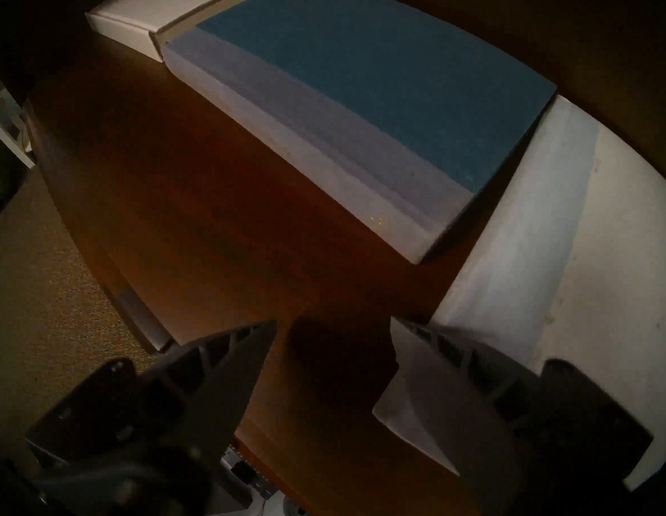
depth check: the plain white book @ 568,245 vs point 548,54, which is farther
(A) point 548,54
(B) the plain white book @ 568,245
A
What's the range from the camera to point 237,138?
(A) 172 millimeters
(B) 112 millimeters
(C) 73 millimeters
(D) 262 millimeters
A
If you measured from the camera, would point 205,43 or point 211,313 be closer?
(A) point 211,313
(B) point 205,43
A
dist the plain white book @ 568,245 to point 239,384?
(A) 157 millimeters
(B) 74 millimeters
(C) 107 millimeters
A
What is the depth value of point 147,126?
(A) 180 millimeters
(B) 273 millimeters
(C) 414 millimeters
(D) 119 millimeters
A
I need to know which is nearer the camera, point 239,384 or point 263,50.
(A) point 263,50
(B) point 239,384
B
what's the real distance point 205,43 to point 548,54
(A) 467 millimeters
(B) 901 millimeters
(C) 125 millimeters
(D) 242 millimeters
D
